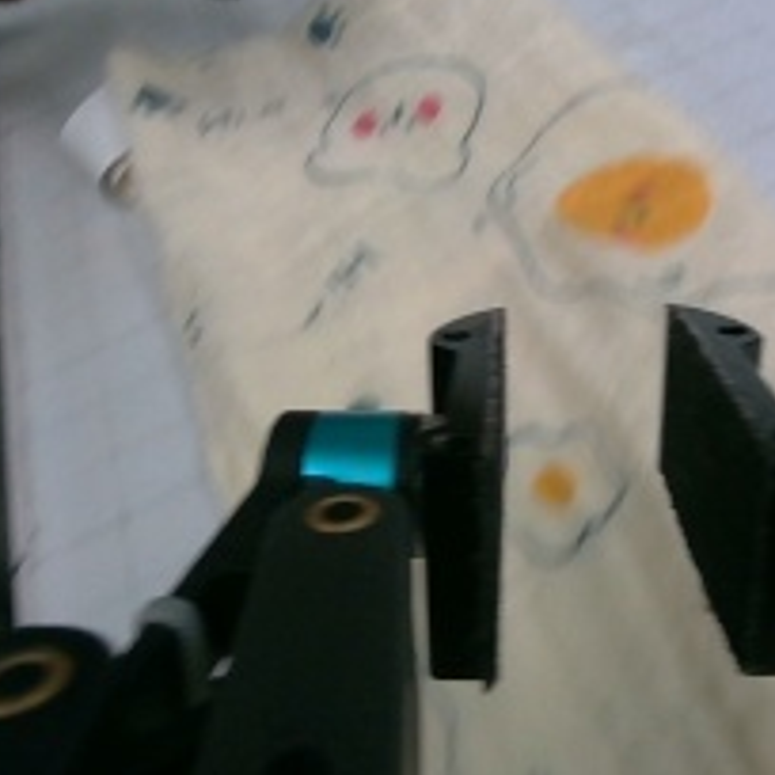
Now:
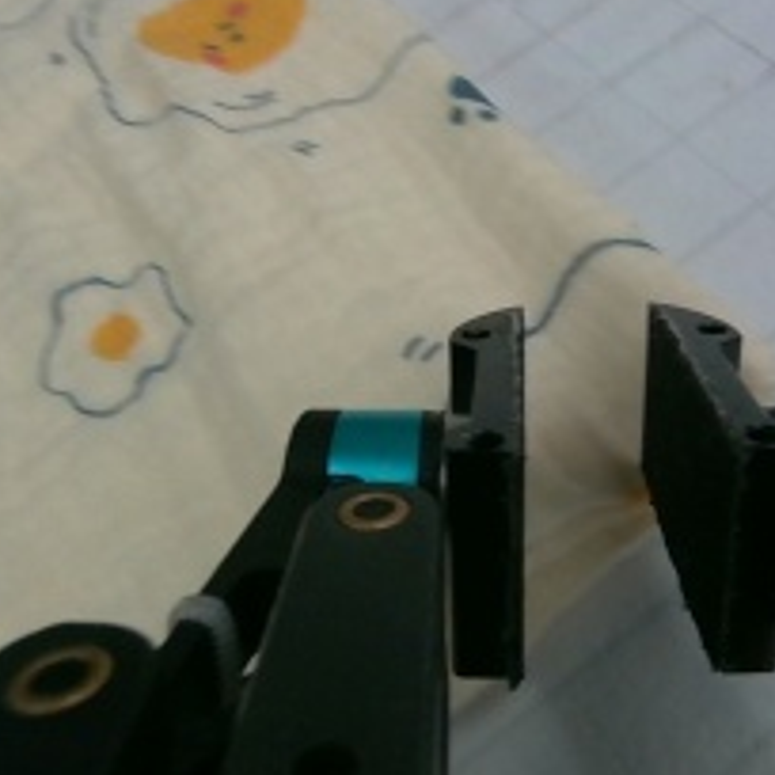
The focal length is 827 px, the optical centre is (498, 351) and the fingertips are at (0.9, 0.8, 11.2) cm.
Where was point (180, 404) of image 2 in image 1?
[621, 558]
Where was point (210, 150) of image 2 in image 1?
[636, 324]
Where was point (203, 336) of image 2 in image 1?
[639, 496]
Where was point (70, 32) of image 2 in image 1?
[489, 197]
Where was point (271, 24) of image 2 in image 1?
[675, 212]
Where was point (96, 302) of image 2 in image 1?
[536, 451]
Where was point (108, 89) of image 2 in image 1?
[530, 254]
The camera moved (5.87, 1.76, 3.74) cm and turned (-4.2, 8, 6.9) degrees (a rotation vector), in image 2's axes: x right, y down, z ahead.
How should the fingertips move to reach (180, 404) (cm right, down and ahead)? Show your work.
In image 1: (621, 558)
Lens distortion: small
Corrected for the turn = (621, 558) rotated by (4.2, -8, -6.9) degrees = (524, 484)
Shift in x = 524 - 180 = 344 px
Pixels from centre = 524 - 498 = 26 px
Depth = (focal length × move right - pixels from centre × move ahead) / shift = (827 × 5.87 - 26 × 3.74) / 344 = (4854.49 - 97.24) / 344 = 4757.25 / 344 = 13.8 cm
Right of the camera = (x - centre x) × depth / focal length = (180 - 498) × 13.8 / 827 = -5.3 cm
Down from the camera = (y - centre y) × depth / focal length = (404 - 351) × 13.8 / 827 = 0.9 cm
Offset = (right, down, depth) - fingertips = (-5.3, 0.9, 13.8) - (0.9, 0.8, 11.2) = (-6.2, 0.1, 2.6) cm
Between the fingers? no
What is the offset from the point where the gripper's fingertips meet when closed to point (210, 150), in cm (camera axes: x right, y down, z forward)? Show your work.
In image 1: (636, 324)
Lens distortion: small
Corrected for the turn = (636, 324) rotated by (4.2, -8, -6.9) degrees = (512, 254)
Shift in x = 512 - 210 = 302 px
Pixels from centre = 512 - 498 = 14 px
Depth = (focal length × move right - pixels from centre × move ahead) / shift = (827 × 5.87 - 14 × 3.74) / 302 = (4854.49 - 52.36) / 302 = 4802.13 / 302 = 15.9 cm
Right of the camera = (x - centre x) × depth / focal length = (210 - 498) × 15.9 / 827 = -5.5 cm
Down from the camera = (y - centre y) × depth / focal length = (150 - 351) × 15.9 / 827 = -3.9 cm
Offset = (right, down, depth) - fingertips = (-5.5, -3.9, 15.9) - (0.9, 0.8, 11.2) = (-6.4, -4.7, 4.7) cm
Between the fingers? no
